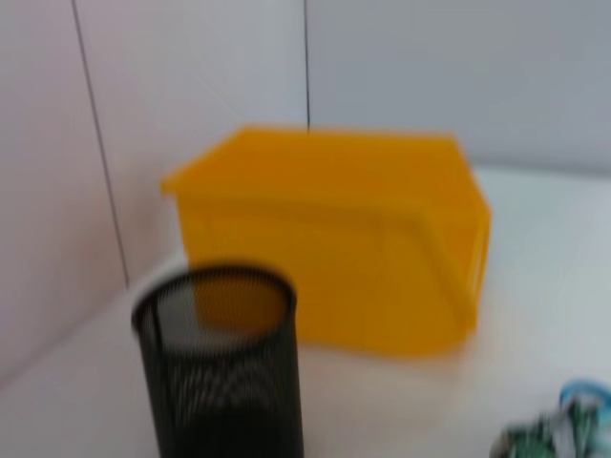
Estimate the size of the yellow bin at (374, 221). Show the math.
Actual size ≈ 22.3 cm
Opposite edges: (182, 236), (486, 248)
Size in the image = sqrt((486 - 182)^2 + (248 - 236)^2) = 304 px
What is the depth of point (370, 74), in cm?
77.6
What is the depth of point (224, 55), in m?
0.608
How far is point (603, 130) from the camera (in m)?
0.695
